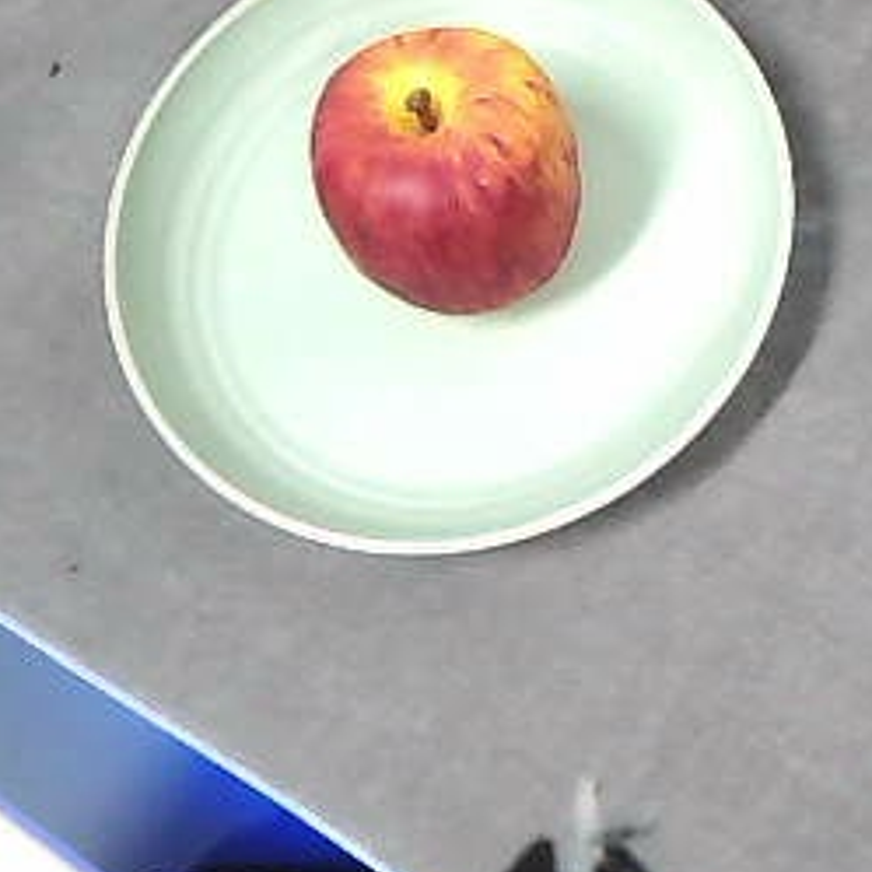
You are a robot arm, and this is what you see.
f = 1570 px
### would the apple located at x=443, y=169 be more than 6 inches across
no

### Camera distance of the apple located at x=443, y=169? Reply in plain English.
Looking through the camera, the apple located at x=443, y=169 is about 15.7 inches away.

### How far do you reckon the apple located at x=443, y=169 is from the green plate located at x=625, y=337? Reply in plain English.
The distance from the apple located at x=443, y=169 to the green plate located at x=625, y=337 is 3.1 inches.

